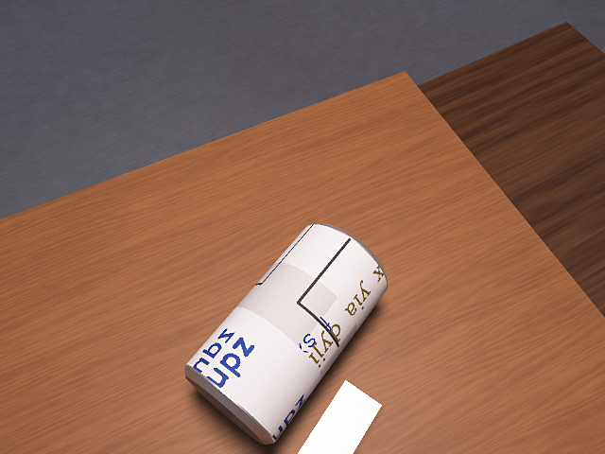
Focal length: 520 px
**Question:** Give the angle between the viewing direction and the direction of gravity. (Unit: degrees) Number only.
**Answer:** 30

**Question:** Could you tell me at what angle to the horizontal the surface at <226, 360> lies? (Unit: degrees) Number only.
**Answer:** 15

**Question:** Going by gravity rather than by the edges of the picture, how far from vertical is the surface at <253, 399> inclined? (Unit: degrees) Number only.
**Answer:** 63

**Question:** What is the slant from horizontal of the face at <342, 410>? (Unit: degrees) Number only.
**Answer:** 0

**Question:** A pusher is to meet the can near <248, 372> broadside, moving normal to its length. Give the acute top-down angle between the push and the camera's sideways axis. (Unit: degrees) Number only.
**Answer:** 37

